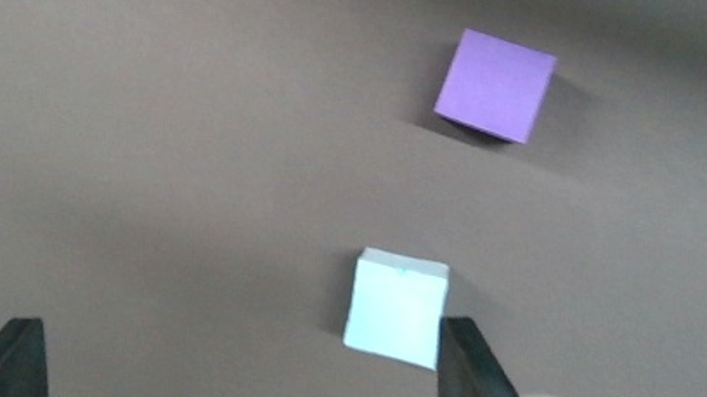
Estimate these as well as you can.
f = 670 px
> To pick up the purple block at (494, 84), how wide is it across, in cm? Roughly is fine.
7 cm
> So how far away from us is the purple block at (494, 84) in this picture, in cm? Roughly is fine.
45 cm
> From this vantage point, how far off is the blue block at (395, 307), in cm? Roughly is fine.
45 cm
